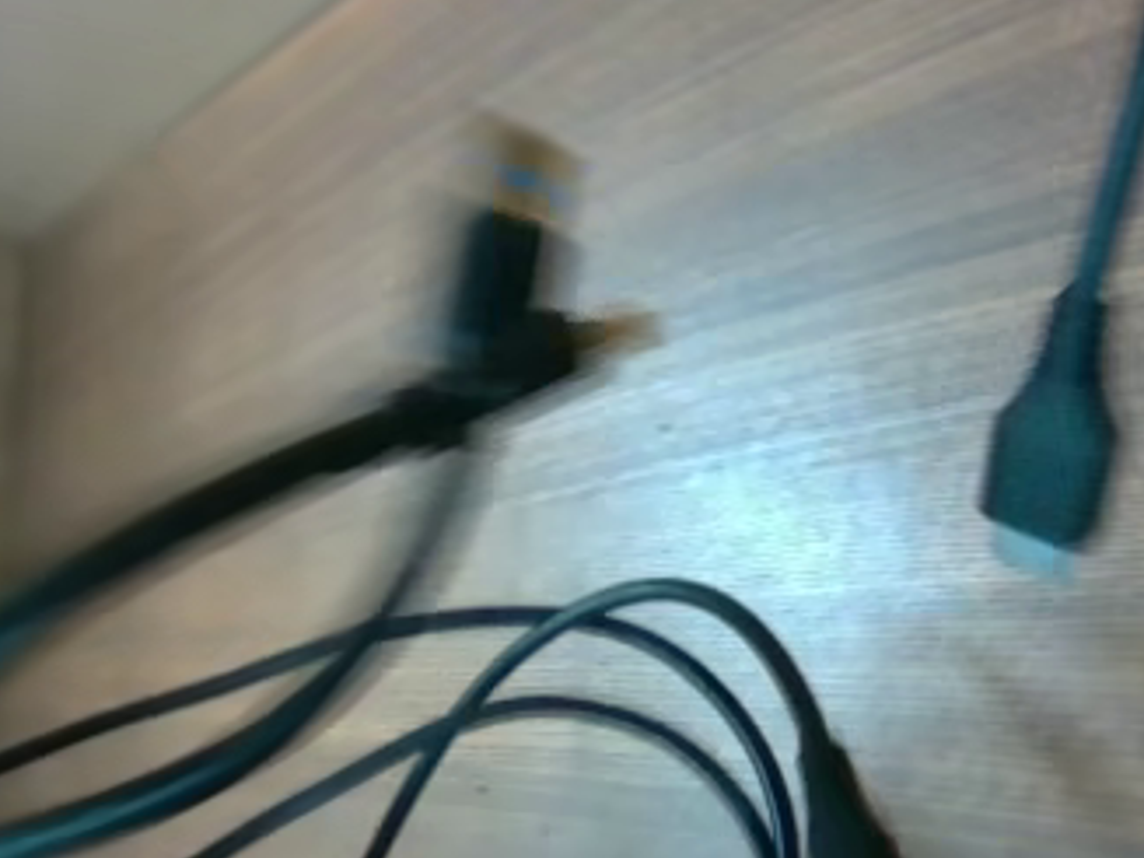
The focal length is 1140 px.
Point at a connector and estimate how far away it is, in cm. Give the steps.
Position in the image: (1051, 460)
Opposite edges: (1029, 569), (1085, 291)
Span in the image = √((1085 - 1029)² + (569 - 291)²) = 284 px
Actual span ≈ 7.4 cm
Depth = focal length · actual span / span in the image = 1140 · 7.4 / 284 = 29.7 cm
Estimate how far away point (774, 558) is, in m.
0.357
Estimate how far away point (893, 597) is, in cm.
32.6
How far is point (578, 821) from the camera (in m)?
0.407
